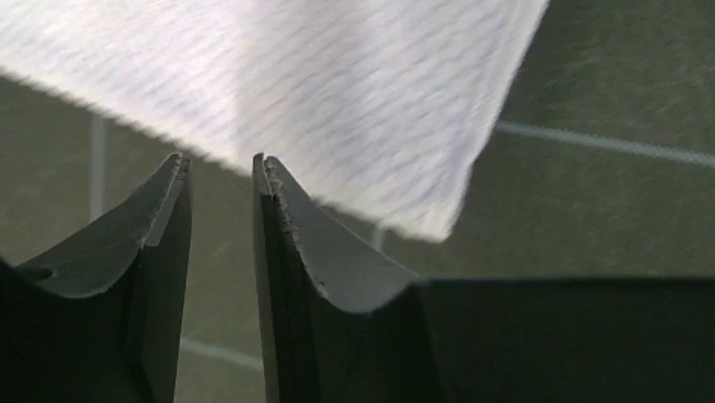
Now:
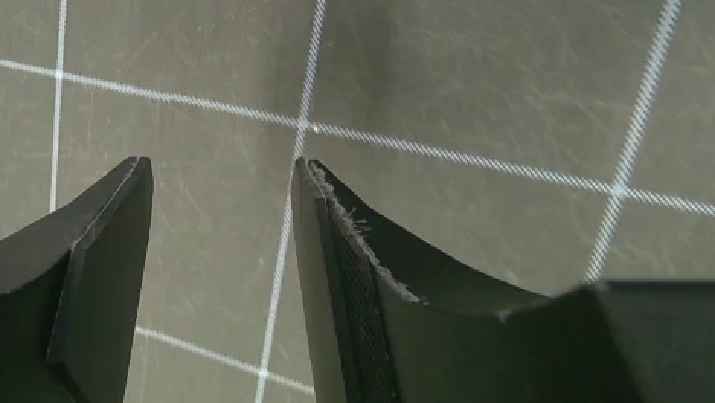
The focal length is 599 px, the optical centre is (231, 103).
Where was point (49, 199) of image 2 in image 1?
[90, 207]
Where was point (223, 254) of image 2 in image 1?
hidden
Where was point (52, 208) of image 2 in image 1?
[95, 216]
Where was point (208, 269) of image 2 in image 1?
hidden
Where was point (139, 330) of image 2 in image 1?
[202, 348]
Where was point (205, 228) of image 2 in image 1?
hidden
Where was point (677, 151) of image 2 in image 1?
out of view
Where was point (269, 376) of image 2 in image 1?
hidden
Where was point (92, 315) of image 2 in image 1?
on the gripper
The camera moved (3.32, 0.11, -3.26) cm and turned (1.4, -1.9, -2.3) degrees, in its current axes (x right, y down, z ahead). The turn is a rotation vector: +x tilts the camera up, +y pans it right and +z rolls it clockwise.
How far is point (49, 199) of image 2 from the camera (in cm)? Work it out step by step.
Same point in image 1: (90, 207)
Lens distortion: small
Without the rotation = (90, 207) rotated by (-1.4, 1.9, 2.3) degrees = (106, 216)
Shift in x = 106 - 49 = 57 px
Pixels from centre = 106 - 231 = -125 px
Depth = (focal length · move right - pixels from centre · move ahead) / shift = (599 · 3.32 - (-125) · (-3.26)) / 57 = (1988.68 - 407.5) / 57 = 1581.18 / 57 = 27.7 cm
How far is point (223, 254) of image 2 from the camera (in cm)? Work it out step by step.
Same point in image 1: hidden, so can't triangulate
Depth ≈ 24.4 cm
